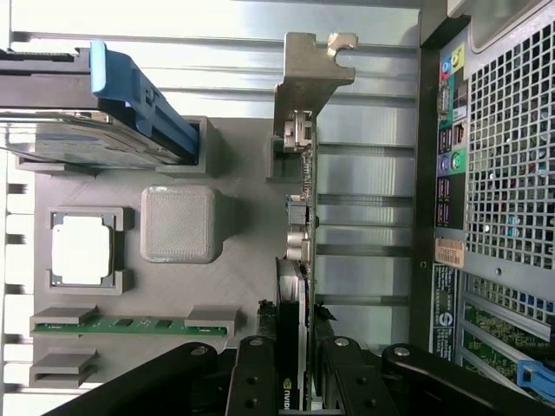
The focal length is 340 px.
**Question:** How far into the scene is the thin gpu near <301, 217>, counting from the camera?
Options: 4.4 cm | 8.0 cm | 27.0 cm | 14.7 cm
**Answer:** 14.7 cm

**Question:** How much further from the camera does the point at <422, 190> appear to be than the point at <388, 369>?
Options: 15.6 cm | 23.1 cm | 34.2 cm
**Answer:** 15.6 cm

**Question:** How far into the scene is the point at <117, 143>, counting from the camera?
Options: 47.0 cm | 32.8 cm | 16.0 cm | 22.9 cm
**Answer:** 16.0 cm

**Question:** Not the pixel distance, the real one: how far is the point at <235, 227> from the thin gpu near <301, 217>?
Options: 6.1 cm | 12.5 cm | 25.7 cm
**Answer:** 12.5 cm

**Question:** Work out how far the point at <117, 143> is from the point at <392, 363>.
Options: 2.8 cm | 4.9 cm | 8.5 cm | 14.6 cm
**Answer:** 14.6 cm

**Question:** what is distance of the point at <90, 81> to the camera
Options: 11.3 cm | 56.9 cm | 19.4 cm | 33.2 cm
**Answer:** 11.3 cm

